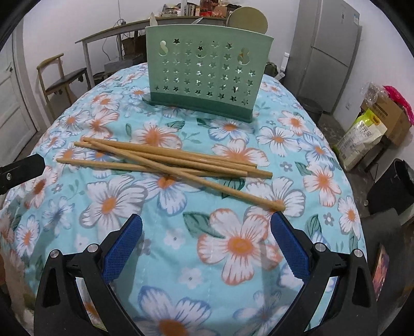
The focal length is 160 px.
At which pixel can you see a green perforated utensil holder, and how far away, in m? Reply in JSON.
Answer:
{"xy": [204, 70], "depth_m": 0.197}

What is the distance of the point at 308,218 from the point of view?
0.134m

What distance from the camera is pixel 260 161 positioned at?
181 millimetres

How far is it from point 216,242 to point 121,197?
3.76 inches

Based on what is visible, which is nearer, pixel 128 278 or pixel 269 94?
pixel 128 278

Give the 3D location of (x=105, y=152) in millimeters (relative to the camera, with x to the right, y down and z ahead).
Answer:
(-122, -23, 167)

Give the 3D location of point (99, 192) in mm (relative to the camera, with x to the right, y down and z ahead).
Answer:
(-105, 21, 134)

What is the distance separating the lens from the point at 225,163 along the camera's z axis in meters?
0.168

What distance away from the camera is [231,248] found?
0.116 meters

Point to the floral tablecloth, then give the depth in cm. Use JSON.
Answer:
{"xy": [232, 245], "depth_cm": 11.9}

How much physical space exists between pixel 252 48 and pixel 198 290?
26.1 centimetres

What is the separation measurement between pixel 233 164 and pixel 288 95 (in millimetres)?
310

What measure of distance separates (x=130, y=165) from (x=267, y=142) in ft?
0.575

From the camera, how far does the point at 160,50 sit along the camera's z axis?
0.590 ft

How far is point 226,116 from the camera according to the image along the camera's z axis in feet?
0.781

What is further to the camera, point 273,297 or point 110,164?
point 110,164

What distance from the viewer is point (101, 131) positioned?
19.4 cm

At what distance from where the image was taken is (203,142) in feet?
0.623

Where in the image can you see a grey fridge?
(328, 49)

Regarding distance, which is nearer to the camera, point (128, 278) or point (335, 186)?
point (128, 278)

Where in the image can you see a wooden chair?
[60,77]
